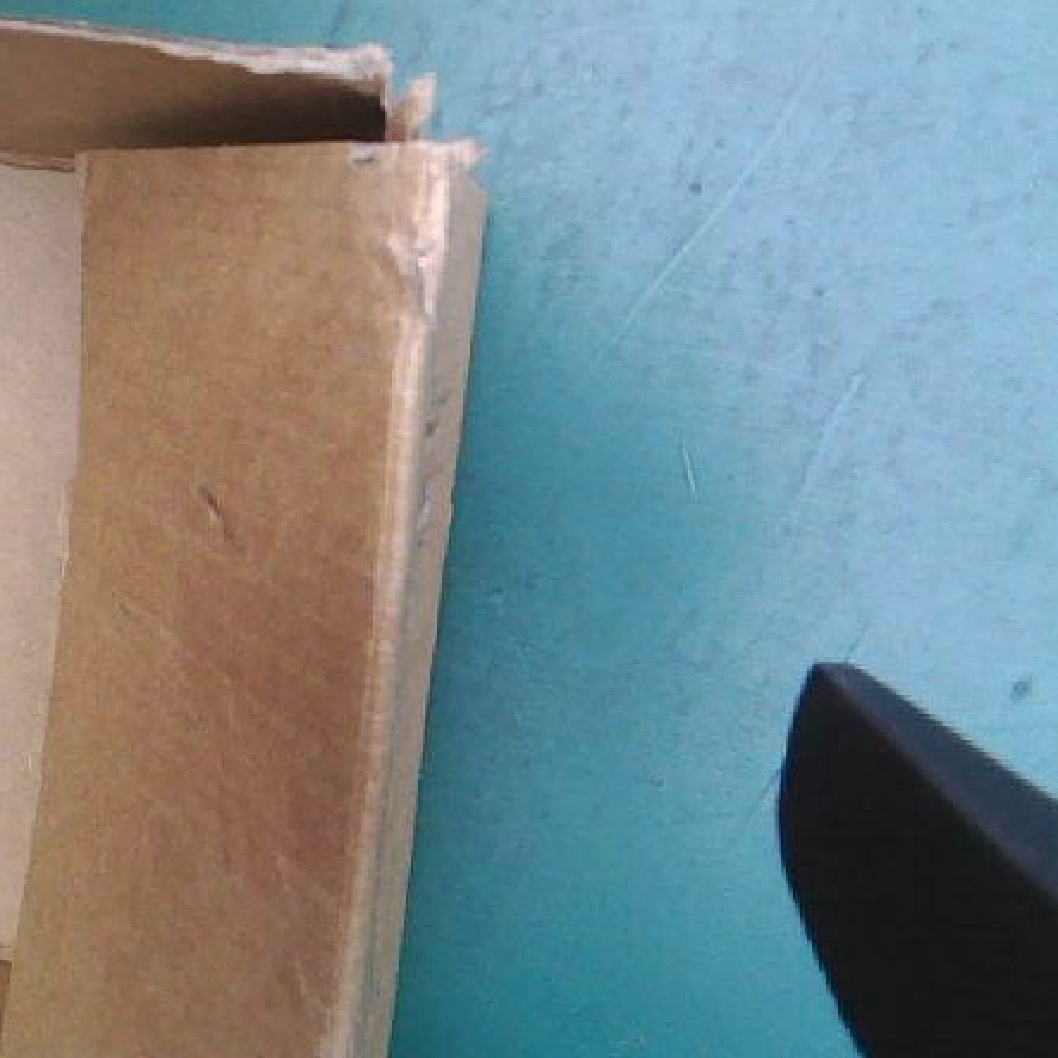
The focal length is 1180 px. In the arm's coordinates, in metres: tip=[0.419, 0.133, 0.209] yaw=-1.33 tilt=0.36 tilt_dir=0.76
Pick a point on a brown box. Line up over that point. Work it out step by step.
Brown box: pixel (41, 342)
Where the gripper would land: (489, 551)
Gap right in the image ≈ -0.098 m
Gap up in the image ≈ 0.042 m
Image right, in the arm's axes = (cos(yaw), sin(yaw)) = (cos(-1.33), sin(-1.33)) = (0.238, -0.971)
Image up, in the arm's axes = (-sin(yaw), cos(yaw)) = (0.971, 0.238)
Move = gap right × image right + gap up × image up = -0.098 × (0.238, -0.971) + 0.042 × (0.971, 0.238) = (0.017, 0.105) m
New position = tip + move = (0.419, 0.133) + (0.017, 0.105) = (0.436, 0.238) m
Distance to move = √(0.017² + 0.105²) = 0.106 m
Lined up before moving (within 0.02 m)? 0.106 ≥ 0.02, so no
